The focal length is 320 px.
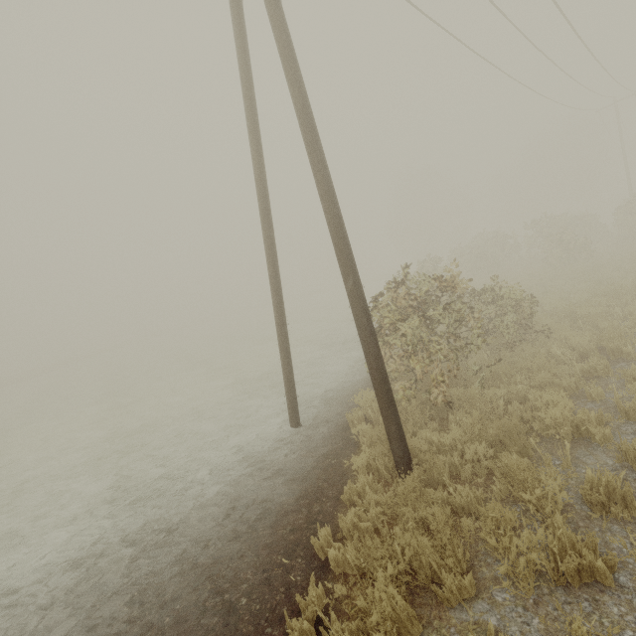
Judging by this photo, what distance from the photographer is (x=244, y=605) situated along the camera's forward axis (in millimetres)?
3883

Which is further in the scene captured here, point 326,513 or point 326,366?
point 326,366

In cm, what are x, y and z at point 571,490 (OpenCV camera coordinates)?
(322, 219, 404)

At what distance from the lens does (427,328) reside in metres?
7.48

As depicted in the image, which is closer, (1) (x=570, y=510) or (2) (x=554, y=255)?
(1) (x=570, y=510)

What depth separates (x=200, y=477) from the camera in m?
7.24

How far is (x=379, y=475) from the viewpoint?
5.47 m

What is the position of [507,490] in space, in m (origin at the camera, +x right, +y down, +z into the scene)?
(2.59, 2.36, 4.35)

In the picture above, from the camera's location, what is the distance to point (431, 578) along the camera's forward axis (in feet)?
11.6

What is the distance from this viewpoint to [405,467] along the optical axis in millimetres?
5113

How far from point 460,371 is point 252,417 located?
6.22 metres

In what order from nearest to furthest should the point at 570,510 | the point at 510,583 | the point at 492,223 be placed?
1. the point at 510,583
2. the point at 570,510
3. the point at 492,223

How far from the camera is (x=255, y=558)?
4527mm

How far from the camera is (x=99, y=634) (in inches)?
159

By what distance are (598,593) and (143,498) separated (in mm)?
7776

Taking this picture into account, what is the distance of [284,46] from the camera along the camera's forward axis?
462 centimetres

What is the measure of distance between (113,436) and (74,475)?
2637mm

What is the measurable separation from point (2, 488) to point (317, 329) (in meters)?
17.5

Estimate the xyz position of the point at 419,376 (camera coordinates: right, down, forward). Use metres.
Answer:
(2.32, 1.32, 7.24)

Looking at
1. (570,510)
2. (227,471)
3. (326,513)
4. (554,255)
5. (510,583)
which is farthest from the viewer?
(554,255)

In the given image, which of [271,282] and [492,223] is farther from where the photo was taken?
[492,223]
